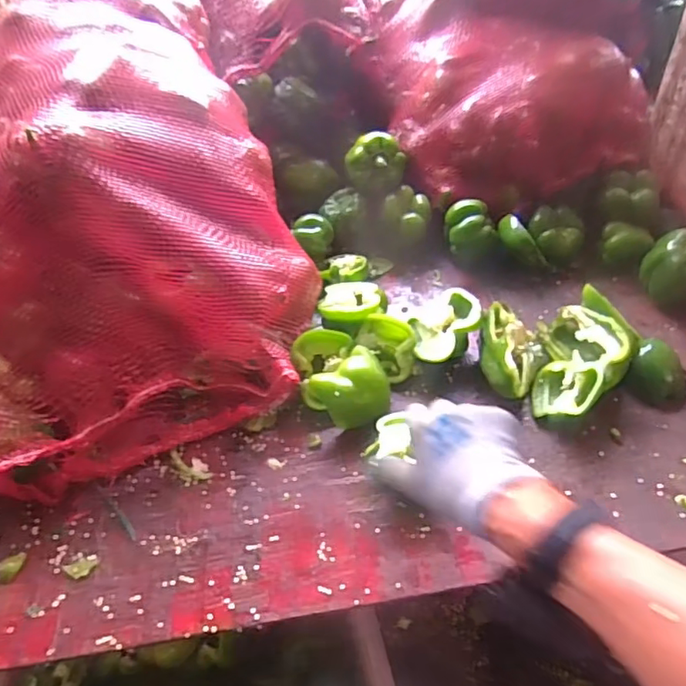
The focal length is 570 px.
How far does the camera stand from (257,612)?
1.655 feet

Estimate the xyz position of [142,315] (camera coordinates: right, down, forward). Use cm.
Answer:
(-22.1, -3.0, 63.4)

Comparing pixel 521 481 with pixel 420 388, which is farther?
pixel 420 388

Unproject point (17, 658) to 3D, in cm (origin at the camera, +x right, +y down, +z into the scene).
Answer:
(-27.7, 26.8, 48.8)

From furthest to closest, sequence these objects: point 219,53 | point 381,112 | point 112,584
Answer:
point 381,112 → point 219,53 → point 112,584

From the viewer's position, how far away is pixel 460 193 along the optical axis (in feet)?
2.742

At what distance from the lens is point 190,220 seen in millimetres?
616

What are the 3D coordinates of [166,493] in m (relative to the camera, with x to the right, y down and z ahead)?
(-0.182, 0.155, 0.590)

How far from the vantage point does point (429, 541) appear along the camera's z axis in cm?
54.9

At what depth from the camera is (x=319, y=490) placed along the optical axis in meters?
0.586

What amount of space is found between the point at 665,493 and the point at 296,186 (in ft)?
2.132

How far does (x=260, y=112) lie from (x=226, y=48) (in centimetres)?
10.9

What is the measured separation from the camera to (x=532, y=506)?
386 mm

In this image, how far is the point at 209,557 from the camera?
1.770 feet

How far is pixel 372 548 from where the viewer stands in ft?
1.777

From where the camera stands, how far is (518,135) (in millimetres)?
787

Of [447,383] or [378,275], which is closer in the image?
[447,383]

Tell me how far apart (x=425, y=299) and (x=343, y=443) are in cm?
24.9

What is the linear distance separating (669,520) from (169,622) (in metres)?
0.476

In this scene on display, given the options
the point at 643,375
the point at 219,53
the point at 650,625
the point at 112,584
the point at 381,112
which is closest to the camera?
the point at 650,625

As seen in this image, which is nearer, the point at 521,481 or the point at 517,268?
the point at 521,481

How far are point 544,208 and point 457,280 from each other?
0.167 metres

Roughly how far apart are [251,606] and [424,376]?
321 millimetres
